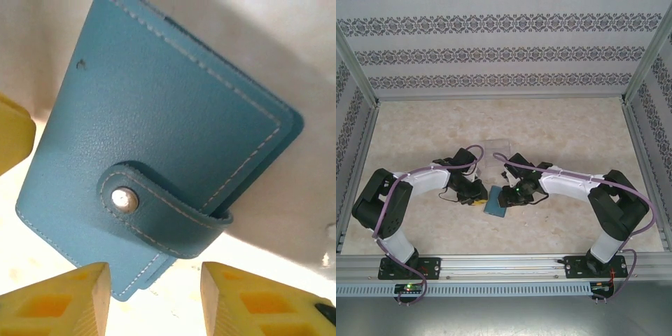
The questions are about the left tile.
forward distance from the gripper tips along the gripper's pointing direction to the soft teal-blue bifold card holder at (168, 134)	1.3 cm
